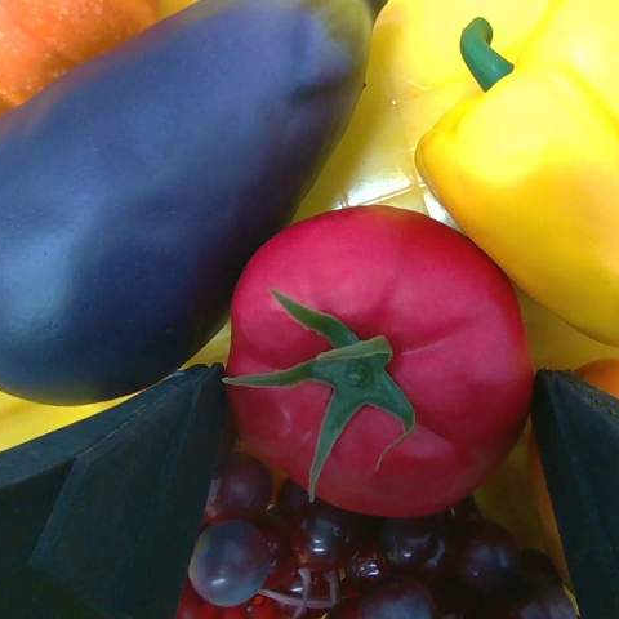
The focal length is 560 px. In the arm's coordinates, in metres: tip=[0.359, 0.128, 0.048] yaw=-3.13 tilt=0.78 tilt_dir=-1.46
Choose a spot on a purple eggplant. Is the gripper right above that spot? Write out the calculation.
Purple eggplant: at (102, 206)
Going straight down, the gripper lands at: (377, 377)
Gap right in the image ≈ -0.058 m
Gap up in the image ≈ 0.043 m
Image right, in the arm's axes = (cos(yaw), sin(yaw)) = (cos(-3.13), sin(-3.13)) = (-1.000, -0.012)
Image up, in the arm's axes = (-sin(yaw), cos(yaw)) = (0.012, -1.000)
Move = gap right × image right + gap up × image up = -0.058 × (-1.000, -0.012) + 0.043 × (0.012, -1.000) = (0.059, -0.042) m
Goal = tip + move = (0.359, 0.128) + (0.059, -0.042) = (0.418, 0.086) m
Length of the move = √(0.059² + (-0.042)²) = 0.072 m
Lined up (within 0.02 m)? 0.072 ≥ 0.02, so no
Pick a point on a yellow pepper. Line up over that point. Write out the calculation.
Yellow pepper: at (604, 170)
Going straight down, the gripper lands at: (377, 377)
Gap right in the image ≈ 0.050 m
Gap up in the image ≈ 0.049 m
Image right, in the arm's axes = (cos(yaw), sin(yaw)) = (cos(-3.13), sin(-3.13)) = (-1.000, -0.012)
Image up, in the arm's axes = (-sin(yaw), cos(yaw)) = (0.012, -1.000)
Move = gap right × image right + gap up × image up = 0.050 × (-1.000, -0.012) + 0.049 × (0.012, -1.000) = (-0.049, -0.050) m
Goal = tip + move = (0.359, 0.128) + (-0.049, -0.050) = (0.310, 0.078) m
Length of the move = √((-0.049)² + (-0.050)²) = 0.070 m
Lined up before the move (within 0.02 m)? 0.070 ≥ 0.02, so no
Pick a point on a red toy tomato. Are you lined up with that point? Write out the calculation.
Red toy tomato: at (410, 293)
Going straight down, the gripper lands at: (377, 377)
Gap right in the image ≈ 0.010 m
Gap up in the image ≈ 0.024 m
Image right, in the arm's axes = (cos(yaw), sin(yaw)) = (cos(-3.13), sin(-3.13)) = (-1.000, -0.012)
Image up, in the arm's axes = (-sin(yaw), cos(yaw)) = (0.012, -1.000)
Move = gap right × image right + gap up × image up = 0.010 × (-1.000, -0.012) + 0.024 × (0.012, -1.000) = (-0.010, -0.024) m
Goal = tip + move = (0.359, 0.128) + (-0.010, -0.024) = (0.349, 0.104) m
Length of the move = √((-0.010)² + (-0.024)²) = 0.026 m
Lined up (within 0.02 m)? 0.026 ≥ 0.02, so no
